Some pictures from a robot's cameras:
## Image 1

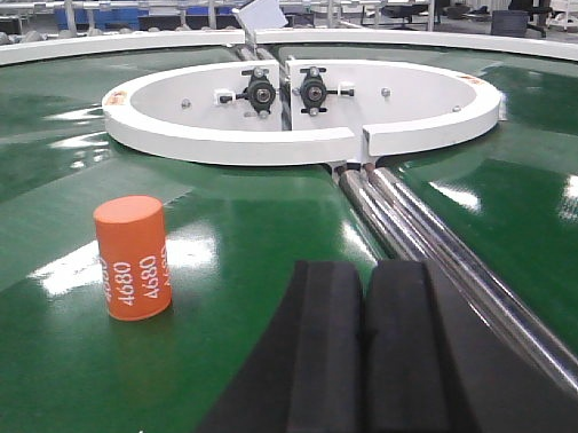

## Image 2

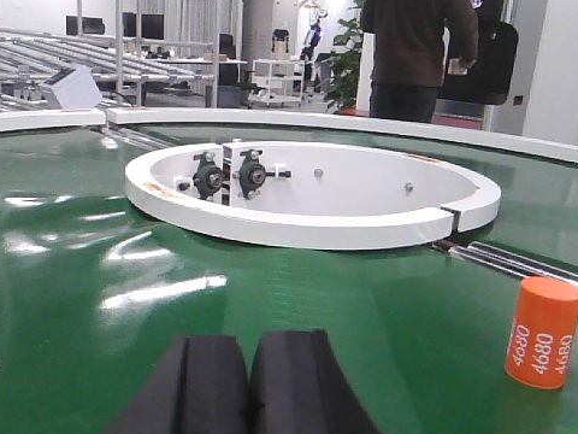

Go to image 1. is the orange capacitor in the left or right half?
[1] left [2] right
[1]
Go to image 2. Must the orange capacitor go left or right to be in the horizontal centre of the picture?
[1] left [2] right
[1]
